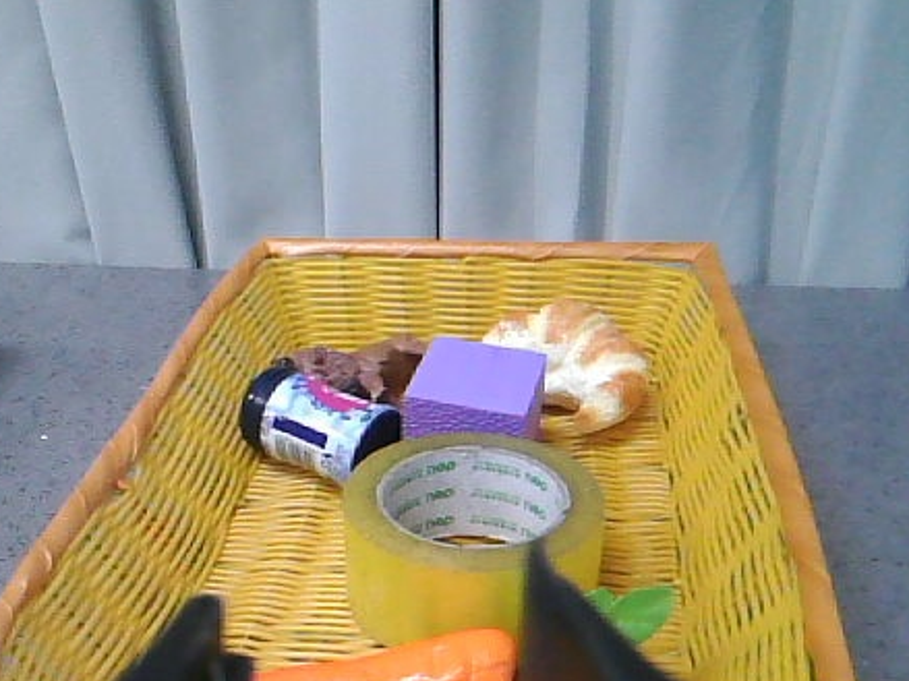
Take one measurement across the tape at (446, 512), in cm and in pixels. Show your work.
Physical size ~ 10.4 cm
Edges: (346, 544), (604, 525)
Apparent size = sqrt((604 - 346)**2 + (544 - 525)**2) = 259 px
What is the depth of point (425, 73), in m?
0.707
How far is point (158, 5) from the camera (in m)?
0.737
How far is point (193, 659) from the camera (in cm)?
9.5
